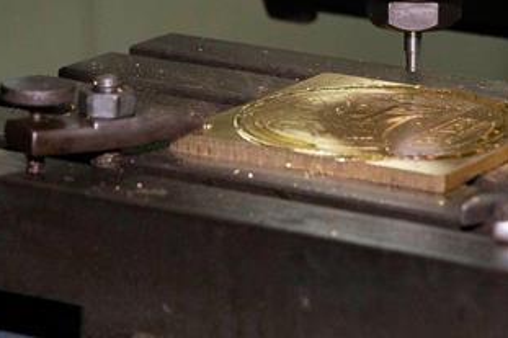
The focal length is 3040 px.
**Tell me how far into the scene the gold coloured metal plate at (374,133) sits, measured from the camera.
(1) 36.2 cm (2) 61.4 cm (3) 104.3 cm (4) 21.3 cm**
(3) 104.3 cm

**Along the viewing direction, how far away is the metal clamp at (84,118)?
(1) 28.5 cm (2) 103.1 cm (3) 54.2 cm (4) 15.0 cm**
(2) 103.1 cm

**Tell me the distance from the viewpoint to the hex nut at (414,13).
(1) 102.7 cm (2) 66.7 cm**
(1) 102.7 cm

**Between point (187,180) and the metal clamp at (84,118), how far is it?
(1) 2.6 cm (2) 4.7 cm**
(2) 4.7 cm

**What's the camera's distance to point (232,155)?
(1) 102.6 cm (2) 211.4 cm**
(1) 102.6 cm

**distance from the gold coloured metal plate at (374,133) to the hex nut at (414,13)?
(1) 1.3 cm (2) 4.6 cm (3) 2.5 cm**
(2) 4.6 cm

